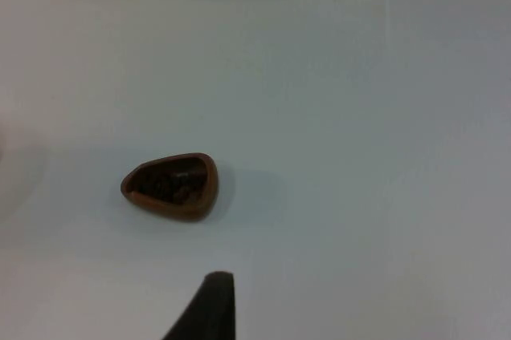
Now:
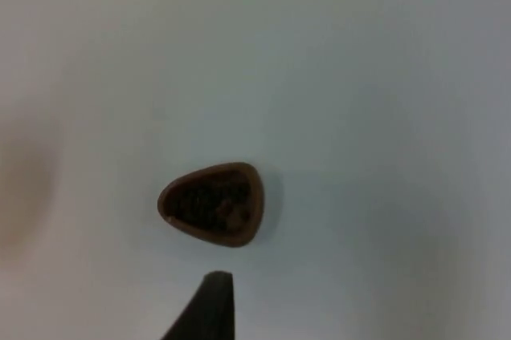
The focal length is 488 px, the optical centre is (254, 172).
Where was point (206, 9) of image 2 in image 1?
[182, 58]
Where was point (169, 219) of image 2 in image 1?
[132, 194]
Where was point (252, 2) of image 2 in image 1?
[221, 56]
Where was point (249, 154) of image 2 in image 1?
[208, 155]
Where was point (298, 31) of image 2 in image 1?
[257, 75]
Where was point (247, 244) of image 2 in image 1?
[200, 220]
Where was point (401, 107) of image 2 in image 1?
[339, 127]
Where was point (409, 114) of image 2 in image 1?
[345, 132]
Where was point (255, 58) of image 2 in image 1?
[219, 91]
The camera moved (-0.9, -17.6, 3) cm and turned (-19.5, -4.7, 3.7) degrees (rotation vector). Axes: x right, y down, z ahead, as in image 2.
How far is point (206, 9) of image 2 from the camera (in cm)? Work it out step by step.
In image 1: (182, 58)
Lens distortion: small
With the camera's turn undone = (182, 58) rotated by (19.5, 4.7, -3.7) degrees = (201, -134)
Shift in y = -134 - 9 = -143 px
Pixels from centre = -134 - 172 = -306 px
Depth = (focal length * move down - pixels from centre * move ahead) / shift = (488 * (-17.6) - (-306) * 3) / (-143) = (-8588.8 - (-918)) / (-143) = -7670.8 / (-143) = 53.6 cm
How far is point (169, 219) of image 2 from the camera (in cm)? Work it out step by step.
In image 1: (132, 194)
Lens distortion: small
With the camera's turn undone = (132, 194) rotated by (19.5, 4.7, -3.7) degrees = (166, 32)
Shift in y = 32 - 219 = -187 px
Pixels from centre = 32 - 172 = -140 px
Depth = (focal length * move down - pixels from centre * move ahead) / shift = (488 * (-17.6) - (-140) * 3) / (-187) = (-8588.8 - (-420)) / (-187) = -8168.8 / (-187) = 43.7 cm
